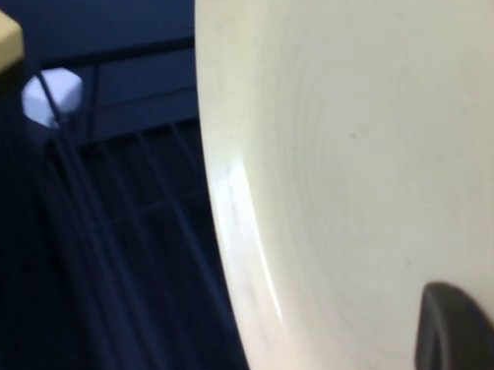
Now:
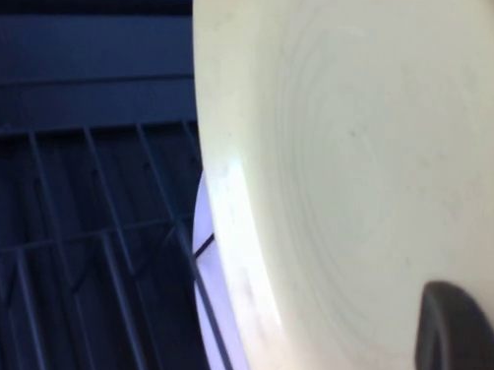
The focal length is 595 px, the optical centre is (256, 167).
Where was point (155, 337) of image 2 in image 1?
hidden
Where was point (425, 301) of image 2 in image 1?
on the gripper
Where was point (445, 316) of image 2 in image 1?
on the gripper
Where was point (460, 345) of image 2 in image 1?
on the gripper
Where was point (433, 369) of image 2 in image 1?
on the gripper
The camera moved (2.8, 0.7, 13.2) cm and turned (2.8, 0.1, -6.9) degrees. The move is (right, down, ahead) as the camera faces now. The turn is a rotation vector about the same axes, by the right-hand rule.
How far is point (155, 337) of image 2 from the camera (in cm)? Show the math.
In image 1: hidden, so can't triangulate
Depth ≈ 27.5 cm
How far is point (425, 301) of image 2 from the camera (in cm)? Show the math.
In image 1: it moves with the camera, so can't triangulate
Depth ≈ 11.0 cm
